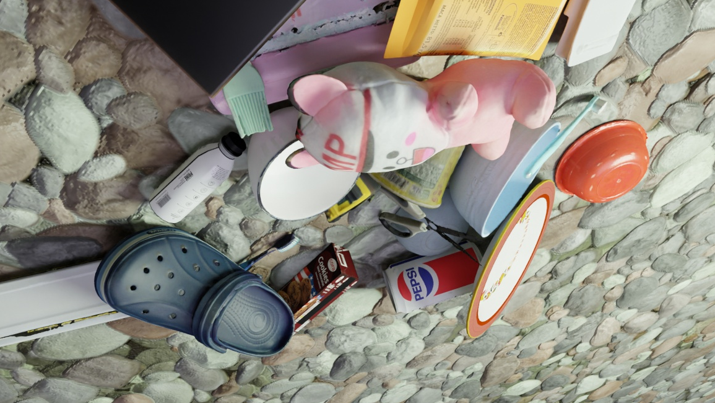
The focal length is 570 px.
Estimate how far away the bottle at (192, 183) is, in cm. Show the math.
Edges: (157, 215), (241, 137)
Physical span ≈ 11.6 cm
Span in pixels = √((241 - 157)² + (215 - 137)²) = 115 px
Distance from the camera = focal length × physical span / span in pixels = 570 × 11.6 / 115 = 57.5 cm
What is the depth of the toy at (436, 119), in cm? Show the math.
Edges: (292, 105), (555, 98)
Physical span ≈ 21.9 cm
Span in pixels = √((555 - 292)² + (105 - 98)²) = 263 px
Distance from the camera = focal length × physical span / span in pixels = 570 × 21.9 / 263 = 47.5 cm
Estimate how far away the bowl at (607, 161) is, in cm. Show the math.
Edges: (556, 163), (649, 163)
Physical span ≈ 12.1 cm
Span in pixels = 649 - 556 = 93 px
Distance from the camera = focal length × physical span / span in pixels = 570 × 12.1 / 93 = 74.2 cm
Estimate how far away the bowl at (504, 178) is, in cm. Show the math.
Edges: (551, 119), (477, 233)
Physical span ≈ 15.2 cm
Span in pixels = √((551 - 477)² + (233 - 119)²) = 136 px
Distance from the camera = focal length × physical span / span in pixels = 570 × 15.2 / 136 = 63.7 cm
